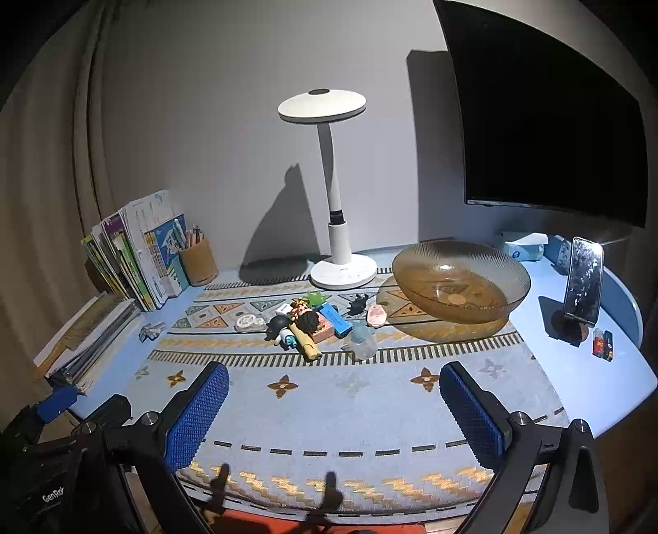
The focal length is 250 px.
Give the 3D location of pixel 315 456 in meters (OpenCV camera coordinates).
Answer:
(-0.018, 0.184, 0.239)

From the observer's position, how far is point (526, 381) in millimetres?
258

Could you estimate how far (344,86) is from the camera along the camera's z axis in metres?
0.456

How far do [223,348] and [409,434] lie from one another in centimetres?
33.8

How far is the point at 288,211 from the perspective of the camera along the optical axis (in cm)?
63.4

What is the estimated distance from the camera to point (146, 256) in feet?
1.764

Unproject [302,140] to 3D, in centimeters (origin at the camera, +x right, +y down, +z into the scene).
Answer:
(-6.9, -36.6, 53.6)

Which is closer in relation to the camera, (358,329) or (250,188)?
(358,329)

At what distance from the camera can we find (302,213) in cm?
63.5

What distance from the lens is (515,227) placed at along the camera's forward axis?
58.1 centimetres

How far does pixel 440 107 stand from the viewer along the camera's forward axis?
1.489ft

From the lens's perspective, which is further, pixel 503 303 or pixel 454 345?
pixel 503 303

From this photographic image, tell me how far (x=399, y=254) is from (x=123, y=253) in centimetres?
66.6

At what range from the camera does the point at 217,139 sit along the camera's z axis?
536 mm

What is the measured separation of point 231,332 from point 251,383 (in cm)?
14.9

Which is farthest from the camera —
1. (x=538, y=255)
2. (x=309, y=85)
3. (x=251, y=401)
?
(x=538, y=255)

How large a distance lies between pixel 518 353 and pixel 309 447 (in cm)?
32.8

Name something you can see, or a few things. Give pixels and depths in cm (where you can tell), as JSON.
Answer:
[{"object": "stand", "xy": [570, 330]}, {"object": "patterned mat", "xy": [354, 394], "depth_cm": 30.9}, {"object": "white tape dispenser", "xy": [250, 323], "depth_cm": 45.6}, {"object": "clear little cup", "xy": [362, 341]}, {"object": "white lamp", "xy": [344, 271], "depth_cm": 57.7}, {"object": "pencil cup", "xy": [198, 261], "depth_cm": 64.4}]
